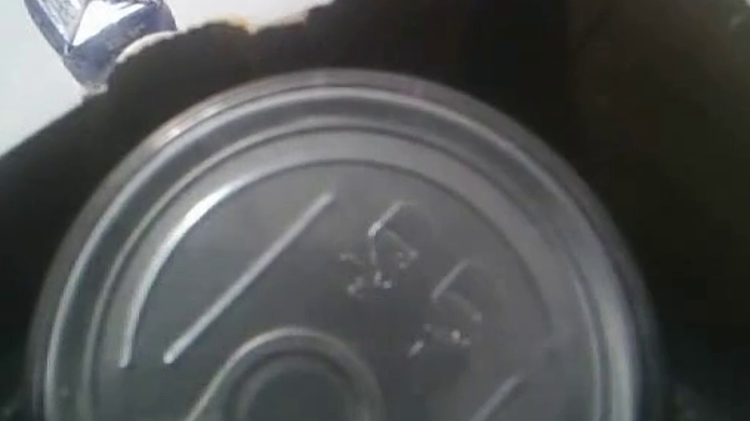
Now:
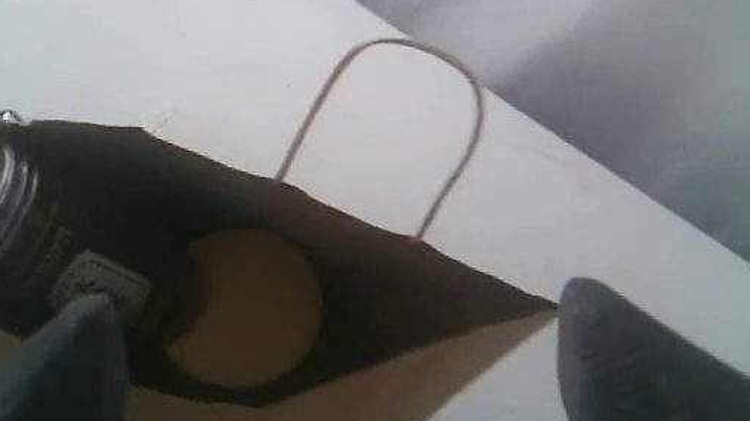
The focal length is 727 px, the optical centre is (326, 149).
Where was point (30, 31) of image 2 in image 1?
out of view
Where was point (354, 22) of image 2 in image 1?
out of view
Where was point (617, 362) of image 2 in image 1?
on the gripper
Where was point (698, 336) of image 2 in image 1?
out of view
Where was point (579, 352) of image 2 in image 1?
on the gripper
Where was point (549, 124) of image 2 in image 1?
out of view
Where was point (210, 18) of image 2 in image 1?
out of view
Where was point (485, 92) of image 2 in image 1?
out of view
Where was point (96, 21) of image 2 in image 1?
out of view
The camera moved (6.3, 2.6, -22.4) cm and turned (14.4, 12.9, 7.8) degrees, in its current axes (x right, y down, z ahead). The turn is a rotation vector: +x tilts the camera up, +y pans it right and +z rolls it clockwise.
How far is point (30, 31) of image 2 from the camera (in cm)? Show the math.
Same point in image 1: out of view, so can't triangulate
Depth: about 69.2 cm
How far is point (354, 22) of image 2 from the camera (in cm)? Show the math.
Same point in image 1: out of view, so can't triangulate
Depth: about 76.5 cm
